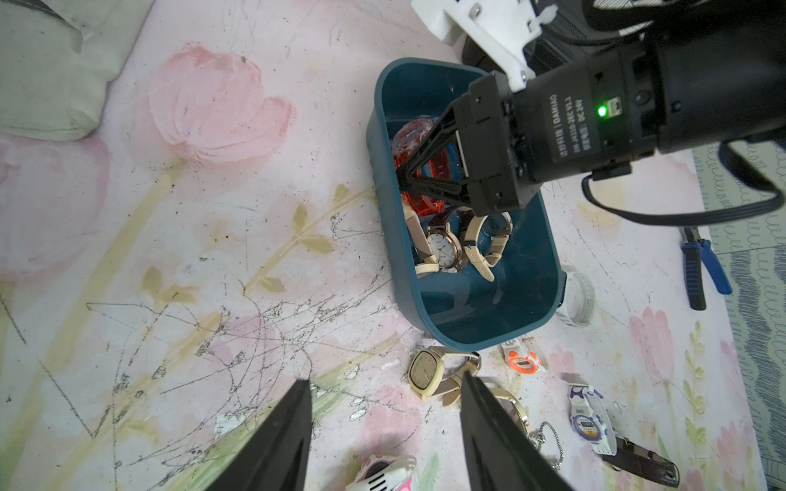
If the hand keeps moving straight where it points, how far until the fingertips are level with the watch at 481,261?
17.4 cm

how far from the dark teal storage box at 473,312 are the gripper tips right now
21.3 cm

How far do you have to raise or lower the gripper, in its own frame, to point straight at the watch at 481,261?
5.5 cm down

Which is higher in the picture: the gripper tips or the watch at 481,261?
the watch at 481,261

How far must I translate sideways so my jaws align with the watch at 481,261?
9.4 cm to the right

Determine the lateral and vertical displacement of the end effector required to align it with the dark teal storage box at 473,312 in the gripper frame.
9.0 cm to the right / 10.6 cm down

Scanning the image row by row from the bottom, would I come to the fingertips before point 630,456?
no

